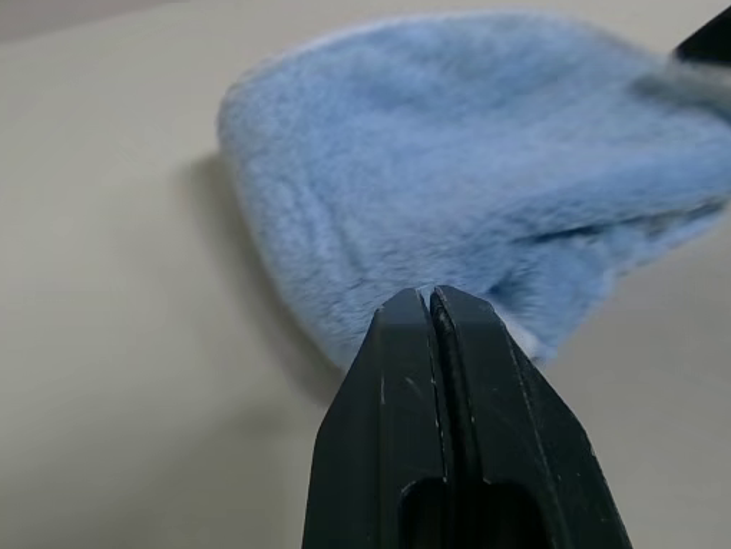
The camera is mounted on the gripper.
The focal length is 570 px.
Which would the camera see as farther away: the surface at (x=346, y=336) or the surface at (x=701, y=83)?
surface at (x=701, y=83)

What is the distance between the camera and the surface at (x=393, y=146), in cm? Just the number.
18.2

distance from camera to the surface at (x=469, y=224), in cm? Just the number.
14.8

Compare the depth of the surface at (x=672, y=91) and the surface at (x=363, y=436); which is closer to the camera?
surface at (x=363, y=436)

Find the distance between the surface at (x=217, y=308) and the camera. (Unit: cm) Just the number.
17.0

